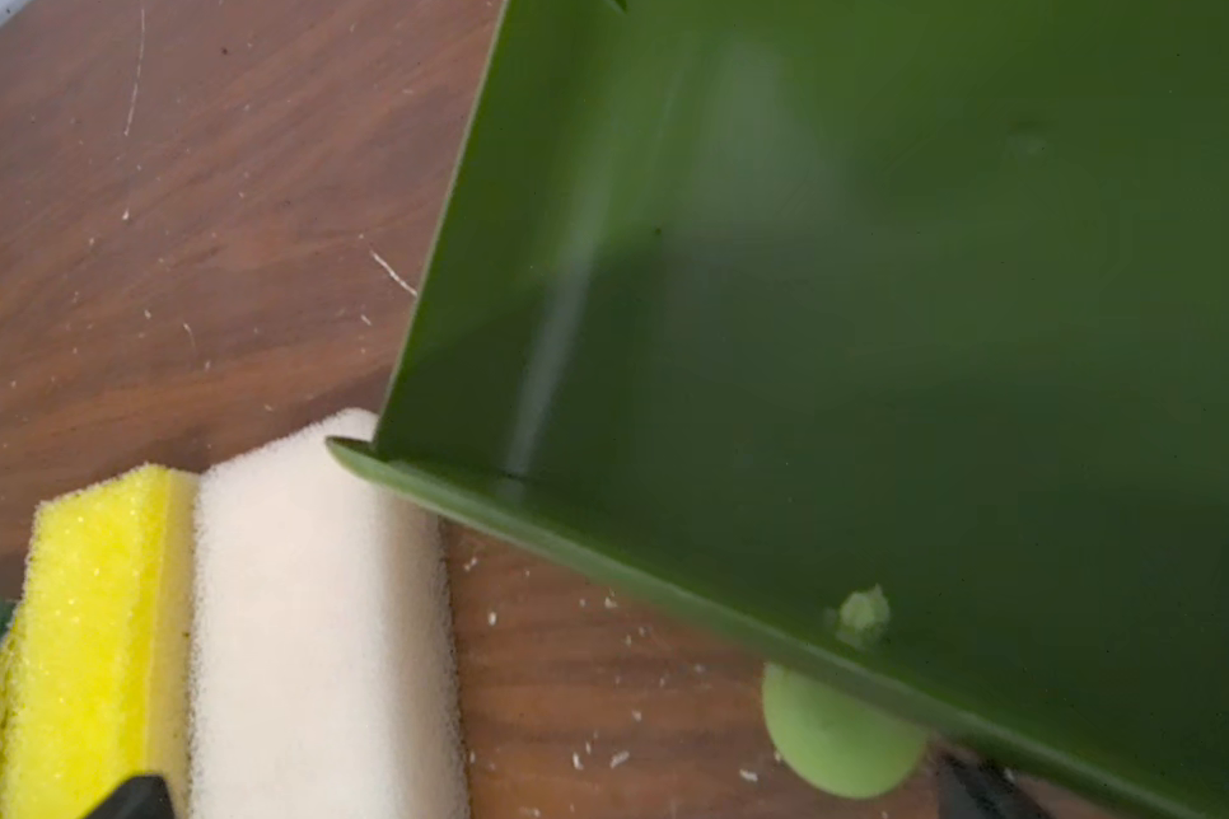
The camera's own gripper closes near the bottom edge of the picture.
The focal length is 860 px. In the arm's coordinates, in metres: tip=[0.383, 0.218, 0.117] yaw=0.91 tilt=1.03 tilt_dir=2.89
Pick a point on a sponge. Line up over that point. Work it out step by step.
Sponge: pixel (331, 805)
Spot straight below the gripper: (795, 795)
Gap right in the picture ≈ -0.100 m
Gap up in the picture ≈ -0.004 m
Picture right, in the arm's axes = (cos(yaw), sin(yaw)) = (cos(0.91), sin(0.91)) = (0.614, 0.790)
Picture up, in the arm's axes = (-sin(yaw), cos(yaw)) = (-0.790, 0.614)
Move = gap right × picture right + gap up × picture up = -0.100 × (0.614, 0.790) + (-0.004) × (-0.790, 0.614) = (-0.058, -0.081) m
Target = tip + move = (0.383, 0.218) + (-0.058, -0.081) = (0.325, 0.137) m
Distance to move = √((-0.058)² + (-0.081)²) = 0.100 m
Lined up before moving (within 0.02 m)? 0.100 ≥ 0.02, so no
